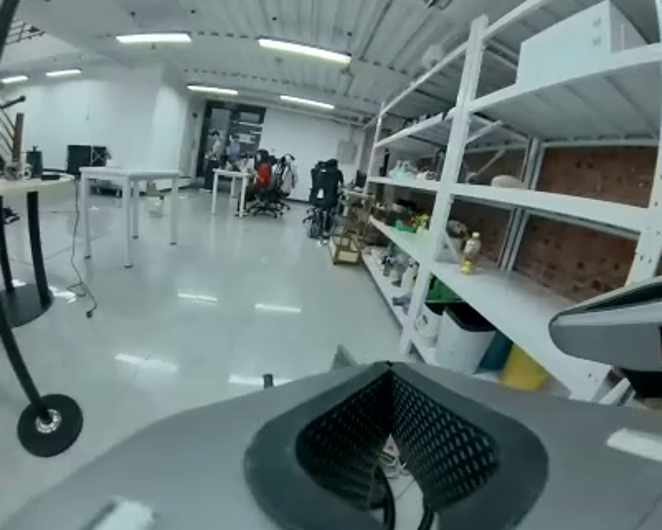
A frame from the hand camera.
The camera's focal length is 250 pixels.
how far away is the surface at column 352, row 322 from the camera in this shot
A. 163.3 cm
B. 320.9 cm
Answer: A. 163.3 cm
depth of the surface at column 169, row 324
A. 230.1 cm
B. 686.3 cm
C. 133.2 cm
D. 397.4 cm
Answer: C. 133.2 cm
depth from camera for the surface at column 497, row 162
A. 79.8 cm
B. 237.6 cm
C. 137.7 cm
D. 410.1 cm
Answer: C. 137.7 cm
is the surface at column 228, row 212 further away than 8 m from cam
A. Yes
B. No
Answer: B. No
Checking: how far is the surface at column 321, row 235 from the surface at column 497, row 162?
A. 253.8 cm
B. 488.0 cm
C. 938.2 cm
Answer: A. 253.8 cm
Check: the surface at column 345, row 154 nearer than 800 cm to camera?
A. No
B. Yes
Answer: B. Yes
